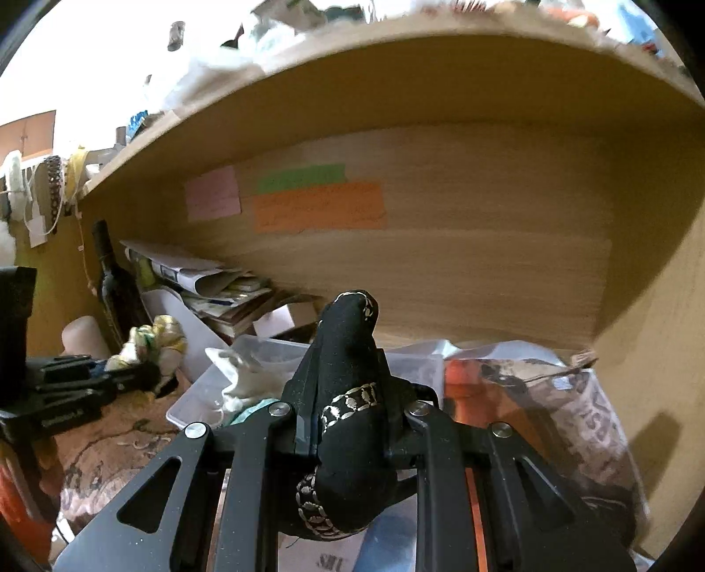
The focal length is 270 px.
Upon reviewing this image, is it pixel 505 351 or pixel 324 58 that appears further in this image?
pixel 505 351

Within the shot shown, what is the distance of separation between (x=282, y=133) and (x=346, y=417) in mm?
293

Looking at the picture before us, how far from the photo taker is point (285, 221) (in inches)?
15.06

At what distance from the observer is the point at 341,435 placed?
0.240 feet

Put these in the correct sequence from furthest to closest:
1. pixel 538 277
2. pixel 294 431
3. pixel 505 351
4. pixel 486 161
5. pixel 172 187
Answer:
pixel 172 187
pixel 505 351
pixel 538 277
pixel 486 161
pixel 294 431

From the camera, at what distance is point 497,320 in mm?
320

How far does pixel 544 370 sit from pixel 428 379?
202mm

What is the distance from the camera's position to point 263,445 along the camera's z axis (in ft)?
0.208

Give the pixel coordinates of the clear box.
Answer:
[260,357]

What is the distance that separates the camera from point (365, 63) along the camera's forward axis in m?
0.107

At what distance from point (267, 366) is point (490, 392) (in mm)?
309

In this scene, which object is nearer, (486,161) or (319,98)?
(319,98)

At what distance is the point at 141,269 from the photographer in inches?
13.35

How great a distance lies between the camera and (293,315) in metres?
0.365

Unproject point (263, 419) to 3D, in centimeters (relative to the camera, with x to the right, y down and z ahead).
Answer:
(-2.6, 4.0, 7.6)

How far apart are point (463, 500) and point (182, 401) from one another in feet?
0.930

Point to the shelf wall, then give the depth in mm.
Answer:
[463,264], 313 mm

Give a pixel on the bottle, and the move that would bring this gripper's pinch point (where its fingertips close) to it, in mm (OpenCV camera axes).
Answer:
(117,286), offset (-332, -44, 160)

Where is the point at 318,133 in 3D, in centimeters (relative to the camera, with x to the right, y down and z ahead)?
(-3.4, -19.0, 28.5)

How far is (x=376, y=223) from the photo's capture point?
335 mm
